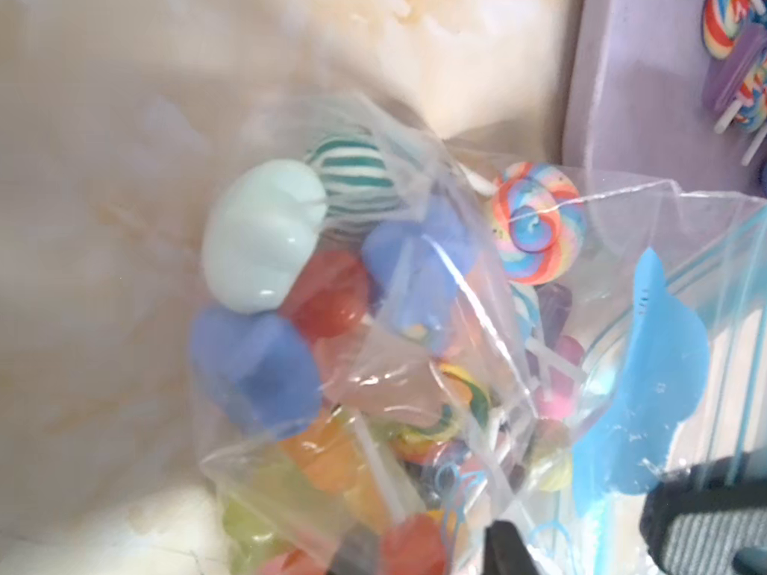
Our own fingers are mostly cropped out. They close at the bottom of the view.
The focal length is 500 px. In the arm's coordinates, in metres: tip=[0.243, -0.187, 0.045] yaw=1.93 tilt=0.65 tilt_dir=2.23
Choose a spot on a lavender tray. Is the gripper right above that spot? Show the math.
Lavender tray: pixel (636, 121)
Spot straight below the gripper: (423, 559)
Gap right in the image: about 0.102 m
Gap up in the image: about 0.074 m
Image right, in the arm's axes = (cos(yaw), sin(yaw)) = (cos(1.93), sin(1.93)) = (-0.352, 0.936)
Image up, in the arm's axes = (-sin(yaw), cos(yaw)) = (-0.936, -0.352)
Move = gap right * image right + gap up * image up = 0.102 * (-0.352, 0.936) + 0.074 * (-0.936, -0.352) = (-0.105, 0.069) m
New position = tip + move = (0.243, -0.187) + (-0.105, 0.069) = (0.138, -0.118) m
Length of the move = sqrt((-0.105)^2 + 0.069^2) = 0.126 m
Lined up (within 0.02 m)? 0.126 >= 0.02, so no
